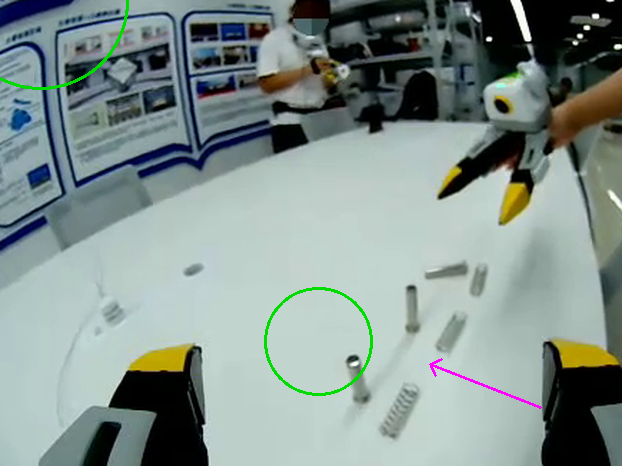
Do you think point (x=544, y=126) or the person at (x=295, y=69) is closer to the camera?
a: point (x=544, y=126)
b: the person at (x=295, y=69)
a: point (x=544, y=126)
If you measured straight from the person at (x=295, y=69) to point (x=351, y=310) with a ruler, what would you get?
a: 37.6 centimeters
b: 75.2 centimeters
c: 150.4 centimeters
c: 150.4 centimeters
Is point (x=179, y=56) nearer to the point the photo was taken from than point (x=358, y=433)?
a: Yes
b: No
b: No
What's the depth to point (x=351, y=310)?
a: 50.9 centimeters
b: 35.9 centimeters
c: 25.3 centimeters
b: 35.9 centimeters
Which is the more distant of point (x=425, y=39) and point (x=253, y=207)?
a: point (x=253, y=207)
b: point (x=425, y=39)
b: point (x=425, y=39)
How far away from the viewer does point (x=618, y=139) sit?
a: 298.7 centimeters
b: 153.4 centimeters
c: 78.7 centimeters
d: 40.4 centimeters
a: 298.7 centimeters
